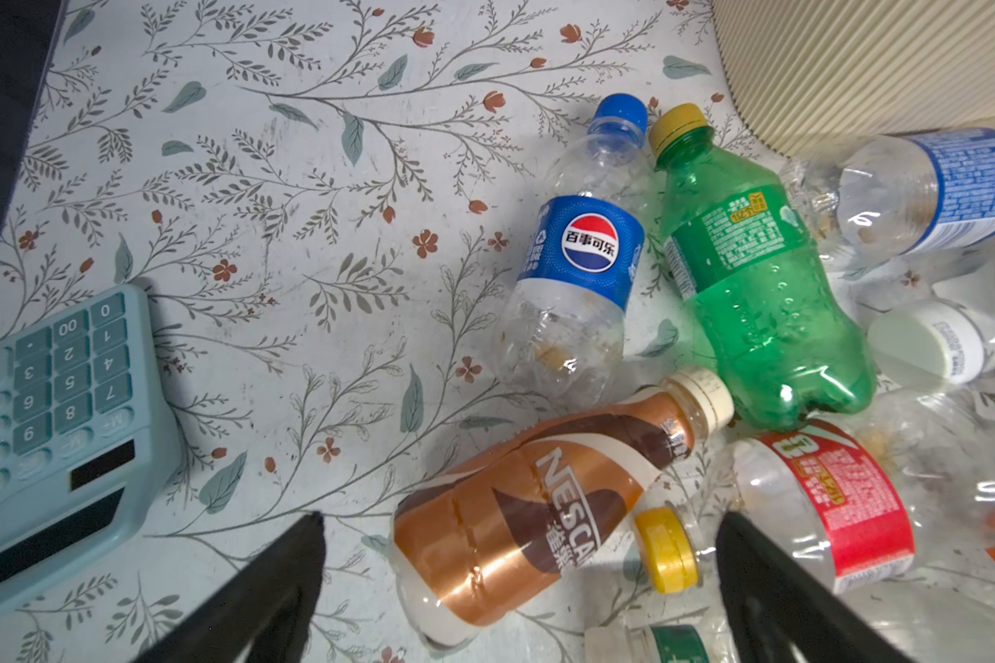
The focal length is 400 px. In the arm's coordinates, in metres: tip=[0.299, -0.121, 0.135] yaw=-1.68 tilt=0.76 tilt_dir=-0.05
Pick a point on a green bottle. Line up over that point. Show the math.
Green bottle: at (742, 254)
Going straight down, the gripper lands at: (522, 500)
Offset right in the image ≈ 0.099 m
Offset up in the image ≈ 0.095 m
Image right, in the arm's axes = (cos(yaw), sin(yaw)) = (cos(-1.68), sin(-1.68)) = (-0.109, -0.994)
Image up, in the arm's axes = (-sin(yaw), cos(yaw)) = (0.994, -0.109)
Move = offset right × image right + offset up × image up = 0.099 × (-0.109, -0.994) + 0.095 × (0.994, -0.109) = (0.084, -0.109) m
New position = tip + move = (0.299, -0.121) + (0.084, -0.109) = (0.383, -0.230) m
Distance to move = √(0.084² + (-0.109)²) = 0.138 m
Lined up before the move (within 0.02 m)? 0.138 ≥ 0.02, so no
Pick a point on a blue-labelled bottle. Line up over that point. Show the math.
Blue-labelled bottle: at (559, 336)
Going straight down, the gripper lands at: (522, 500)
Offset right in the image ≈ 0.016 m
Offset up in the image ≈ 0.060 m
Image right, in the arm's axes = (cos(yaw), sin(yaw)) = (cos(-1.68), sin(-1.68)) = (-0.109, -0.994)
Image up, in the arm's axes = (-sin(yaw), cos(yaw)) = (0.994, -0.109)
Move = offset right × image right + offset up × image up = 0.016 × (-0.109, -0.994) + 0.060 × (0.994, -0.109) = (0.058, -0.022) m
New position = tip + move = (0.299, -0.121) + (0.058, -0.022) = (0.357, -0.143) m
Distance to move = √(0.058² + (-0.022)²) = 0.062 m
Lined up before the move (within 0.02 m)? 0.062 ≥ 0.02, so no
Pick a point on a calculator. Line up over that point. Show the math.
Calculator: at (66, 429)
Going straight down, the gripper lands at: (522, 500)
Offset right in the image ≈ -0.238 m
Offset up in the image ≈ 0.027 m
Image right, in the arm's axes = (cos(yaw), sin(yaw)) = (cos(-1.68), sin(-1.68)) = (-0.109, -0.994)
Image up, in the arm's axes = (-sin(yaw), cos(yaw)) = (0.994, -0.109)
Move = offset right × image right + offset up × image up = -0.238 × (-0.109, -0.994) + 0.027 × (0.994, -0.109) = (0.053, 0.234) m
New position = tip + move = (0.299, -0.121) + (0.053, 0.234) = (0.352, 0.113) m
Distance to move = √(0.053² + 0.234²) = 0.240 m
Lined up before the move (within 0.02 m)? 0.240 ≥ 0.02, so no
